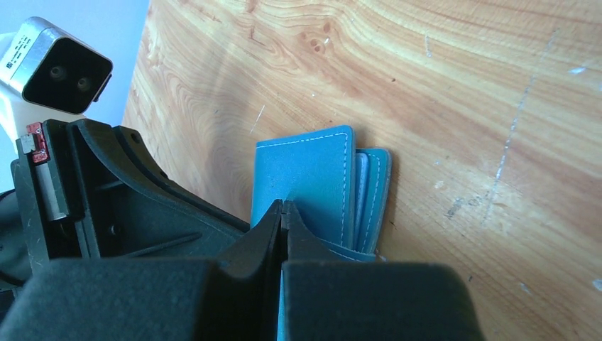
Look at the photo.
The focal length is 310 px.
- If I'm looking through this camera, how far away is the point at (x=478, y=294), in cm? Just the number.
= 9.7
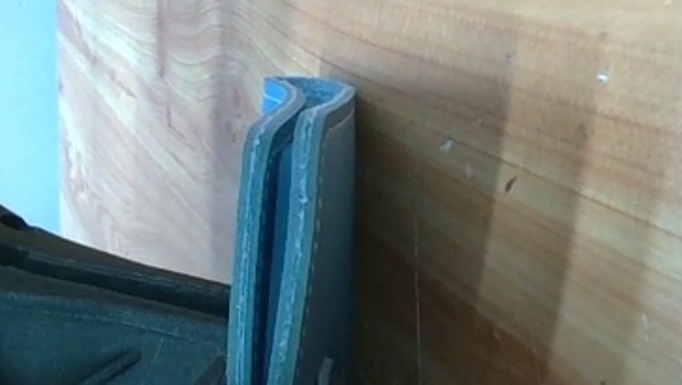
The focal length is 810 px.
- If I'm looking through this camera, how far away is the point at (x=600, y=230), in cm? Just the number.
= 10.2
